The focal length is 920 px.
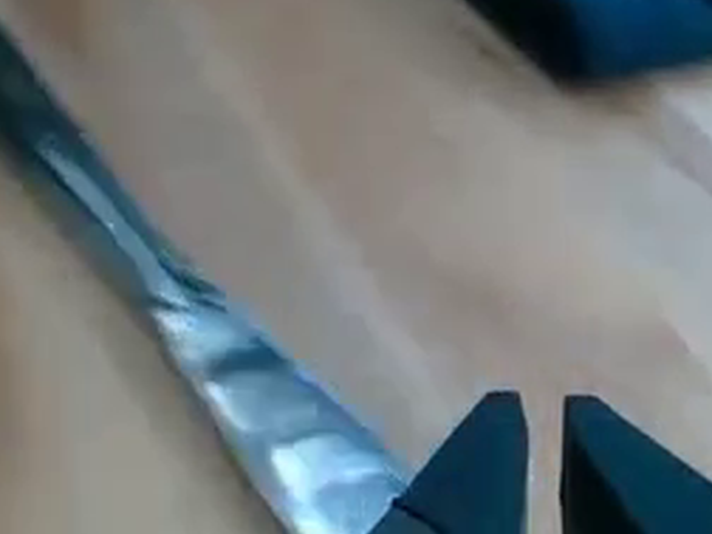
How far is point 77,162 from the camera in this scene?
18.9 centimetres

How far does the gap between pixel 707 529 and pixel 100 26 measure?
0.193 meters

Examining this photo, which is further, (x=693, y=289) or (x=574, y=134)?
(x=574, y=134)

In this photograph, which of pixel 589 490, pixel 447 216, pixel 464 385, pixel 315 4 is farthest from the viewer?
pixel 315 4

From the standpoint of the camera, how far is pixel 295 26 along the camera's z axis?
8.95 inches

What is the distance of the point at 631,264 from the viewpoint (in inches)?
6.88

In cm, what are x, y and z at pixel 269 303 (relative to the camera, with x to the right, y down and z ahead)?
(-1.5, 0.7, 16.6)

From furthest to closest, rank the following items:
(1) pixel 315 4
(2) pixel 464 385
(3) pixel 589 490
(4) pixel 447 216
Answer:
1. (1) pixel 315 4
2. (4) pixel 447 216
3. (2) pixel 464 385
4. (3) pixel 589 490

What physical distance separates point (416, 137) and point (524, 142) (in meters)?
0.024

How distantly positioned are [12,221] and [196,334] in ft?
0.147

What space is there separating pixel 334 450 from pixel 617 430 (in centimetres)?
6.3

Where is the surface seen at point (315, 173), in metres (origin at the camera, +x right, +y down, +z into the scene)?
(-0.008, -0.019, 0.190)

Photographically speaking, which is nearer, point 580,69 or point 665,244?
point 665,244

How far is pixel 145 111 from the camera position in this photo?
20.2 cm

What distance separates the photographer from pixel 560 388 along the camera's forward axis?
154 mm

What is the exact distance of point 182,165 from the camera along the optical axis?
0.190 metres

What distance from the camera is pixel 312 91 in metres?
0.209

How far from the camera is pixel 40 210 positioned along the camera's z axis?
0.180 metres

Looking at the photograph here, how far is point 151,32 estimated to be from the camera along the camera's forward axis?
222 millimetres

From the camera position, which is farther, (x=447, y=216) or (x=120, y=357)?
(x=447, y=216)

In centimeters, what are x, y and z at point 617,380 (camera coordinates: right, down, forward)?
(4.6, 2.0, 15.5)

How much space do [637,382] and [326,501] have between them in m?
0.058

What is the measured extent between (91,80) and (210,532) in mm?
113
